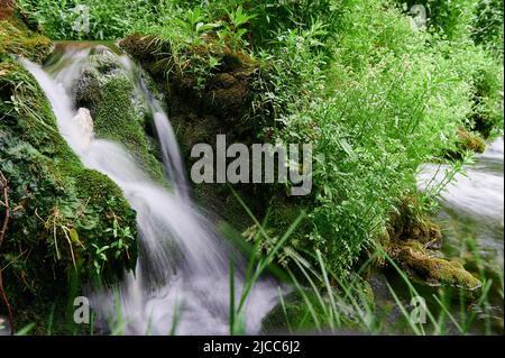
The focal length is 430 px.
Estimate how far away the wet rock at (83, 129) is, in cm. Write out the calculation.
Edge pixels: (79, 107), (89, 143)
Physical size ~ 27.1 cm
Size in pixels = sqrt((89 - 79)**2 + (143 - 107)**2) = 37 px
Depth = focal length * physical size / size in pixels = 430 * 27.1 / 37 = 314.9 cm
